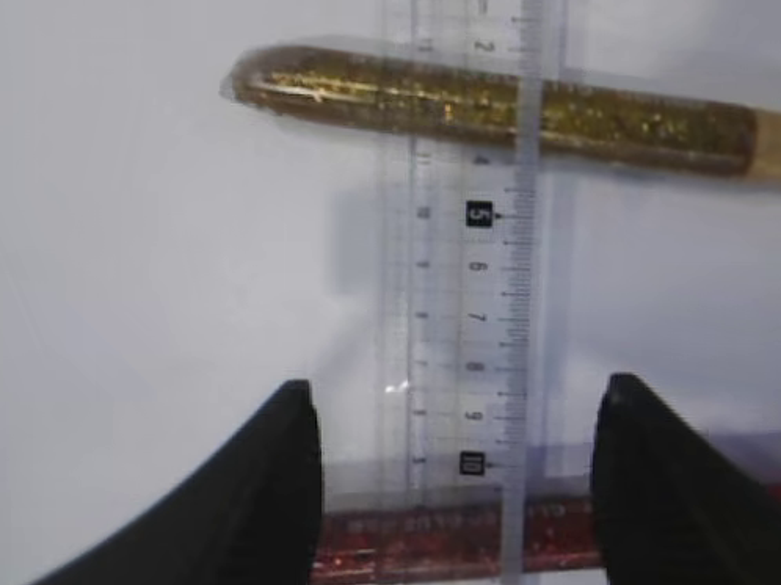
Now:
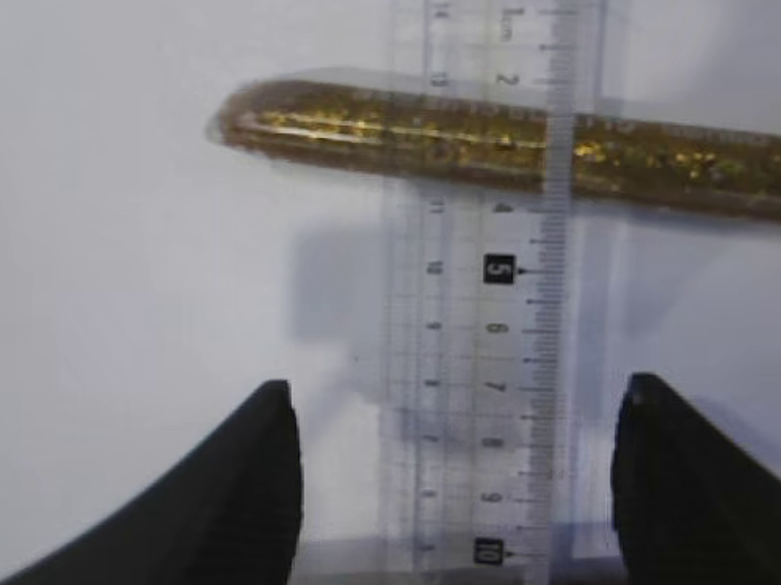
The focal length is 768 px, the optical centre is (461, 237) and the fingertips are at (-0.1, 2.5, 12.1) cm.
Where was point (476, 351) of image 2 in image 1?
[460, 287]
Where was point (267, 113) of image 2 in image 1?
[274, 74]
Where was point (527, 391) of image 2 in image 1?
[504, 321]
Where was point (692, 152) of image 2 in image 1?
[642, 114]
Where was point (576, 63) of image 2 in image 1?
[543, 34]
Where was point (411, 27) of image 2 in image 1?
out of view
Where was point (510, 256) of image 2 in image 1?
[488, 203]
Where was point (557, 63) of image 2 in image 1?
[527, 34]
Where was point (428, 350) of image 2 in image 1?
[419, 286]
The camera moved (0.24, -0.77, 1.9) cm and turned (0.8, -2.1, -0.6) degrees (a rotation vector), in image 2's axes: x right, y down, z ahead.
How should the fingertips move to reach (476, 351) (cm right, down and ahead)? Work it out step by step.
Same point in image 1: (460, 287)
Lens distortion: small
With the camera's turn undone = (460, 287) rotated by (-0.8, 2.1, 0.6) degrees = (488, 298)
Parallax in y = 298 - 351 = -53 px
Pixels from centre = 298 - 237 = 61 px
Depth = (focal length × move down - pixels from centre × move ahead) / parallax = (768 × (-0.77) - 61 × 1.9) / (-53) = (-591.36 - 115.9) / (-53) = -707.26 / (-53) = 13.3 cm
Right of the camera = (x - centre x) × depth / focal length = (476 - 461) × 13.3 / 768 = 0.3 cm
Down from the camera = (y - centre y) × depth / focal length = (351 - 237) × 13.3 / 768 = 2.0 cm
From the fingertips = (right, down, depth) - fingertips = (0.3, 2.0, 13.3) - (-0.1, 2.5, 12.1) = (0.4, -0.5, 1.2) cm
Would closing now pinch that exact spot? maybe
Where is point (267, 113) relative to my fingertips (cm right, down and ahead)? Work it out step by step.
Same point in image 1: (274, 74)
Lens distortion: small
With the camera's turn undone = (274, 74) rotated by (-0.8, 2.1, 0.6) degrees = (306, 85)
Parallax in x = 306 - 267 = 39 px
Pixels from centre = 306 - 461 = -155 px
Depth = (focal length × move right - pixels from centre × move ahead) / parallax = (768 × 0.24 - (-155) × 1.9) / 39 = (184.32 - (-294.5)) / 39 = 478.82 / 39 = 12.3 cm
Right of the camera = (x - centre x) × depth / focal length = (267 - 461) × 12.3 / 768 = -3.1 cm
Down from the camera = (y - centre y) × depth / focal length = (113 - 237) × 12.3 / 768 = -2.0 cm
From the fingertips = (right, down, depth) - fingertips = (-3.1, -2.0, 12.3) - (-0.1, 2.5, 12.1) = (-3.0, -4.5, 0.2) cm
Would closing now pinch that exact spot? no
